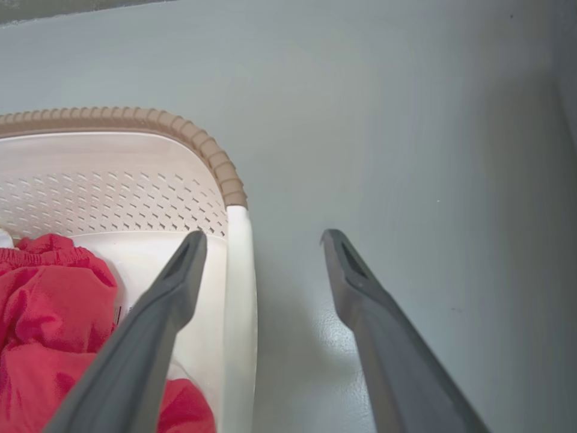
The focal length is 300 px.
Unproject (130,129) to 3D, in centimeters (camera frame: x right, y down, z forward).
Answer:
(-8.9, -4.9, 15.7)

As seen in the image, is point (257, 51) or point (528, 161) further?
point (257, 51)

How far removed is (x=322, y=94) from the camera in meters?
0.314

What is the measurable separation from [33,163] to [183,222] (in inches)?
4.35

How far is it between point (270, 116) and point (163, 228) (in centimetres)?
16.0

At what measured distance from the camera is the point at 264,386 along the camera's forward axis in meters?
0.220

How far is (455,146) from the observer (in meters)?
0.282

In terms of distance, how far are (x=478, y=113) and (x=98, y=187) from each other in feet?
1.105

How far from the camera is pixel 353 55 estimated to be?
329 mm

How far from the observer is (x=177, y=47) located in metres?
0.359

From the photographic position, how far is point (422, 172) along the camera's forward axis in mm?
275

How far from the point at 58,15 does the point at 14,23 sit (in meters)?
0.094

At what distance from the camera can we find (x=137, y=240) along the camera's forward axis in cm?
25.0

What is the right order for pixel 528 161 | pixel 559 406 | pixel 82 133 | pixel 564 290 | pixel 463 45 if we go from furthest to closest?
1. pixel 463 45
2. pixel 528 161
3. pixel 564 290
4. pixel 559 406
5. pixel 82 133

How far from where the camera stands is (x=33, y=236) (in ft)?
0.766

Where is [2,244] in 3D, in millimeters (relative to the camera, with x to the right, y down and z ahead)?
(-235, 23, 212)

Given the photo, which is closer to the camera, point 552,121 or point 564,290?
point 564,290

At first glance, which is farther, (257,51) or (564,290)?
(257,51)

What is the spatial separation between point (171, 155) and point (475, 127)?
27.0 cm

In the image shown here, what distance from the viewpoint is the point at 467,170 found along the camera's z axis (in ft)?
0.895

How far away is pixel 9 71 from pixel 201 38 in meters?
0.306

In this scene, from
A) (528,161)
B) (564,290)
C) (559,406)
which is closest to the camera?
(559,406)

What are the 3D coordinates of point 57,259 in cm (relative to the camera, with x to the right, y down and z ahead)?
(-17.9, 3.4, 20.8)
